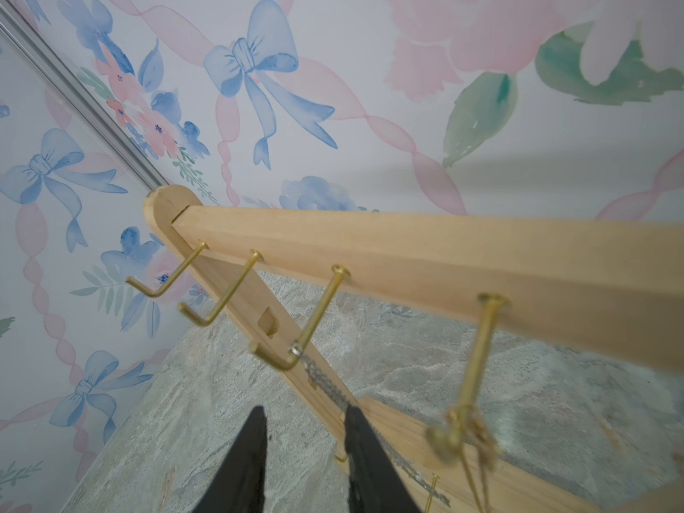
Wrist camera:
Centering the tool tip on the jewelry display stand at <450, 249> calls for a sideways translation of 3.1 cm right.
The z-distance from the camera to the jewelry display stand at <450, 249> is 6.4 cm.
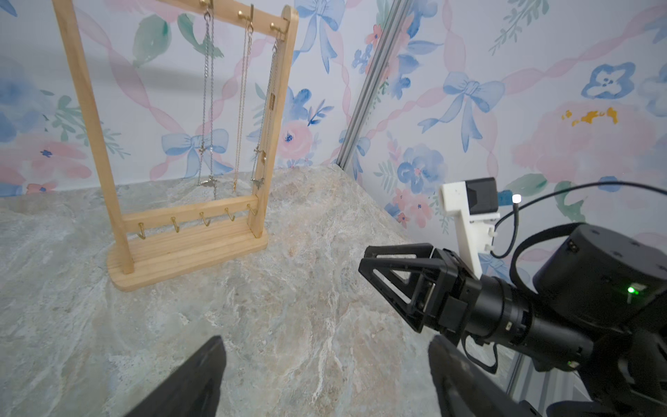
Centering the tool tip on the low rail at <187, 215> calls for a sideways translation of 22.4 cm left.
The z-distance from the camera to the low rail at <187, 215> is 37.0 cm.
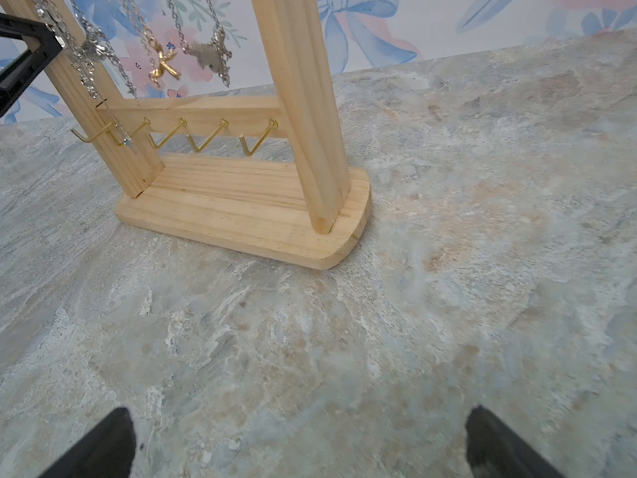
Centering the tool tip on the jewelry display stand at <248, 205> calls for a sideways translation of 5.1 cm left.
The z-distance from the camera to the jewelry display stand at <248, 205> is 30.1 cm.
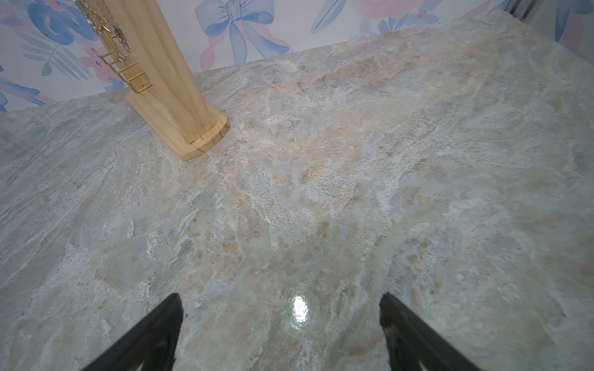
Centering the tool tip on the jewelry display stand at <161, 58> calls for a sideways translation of 13.6 cm left.
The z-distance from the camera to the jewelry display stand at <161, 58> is 22.7 cm.
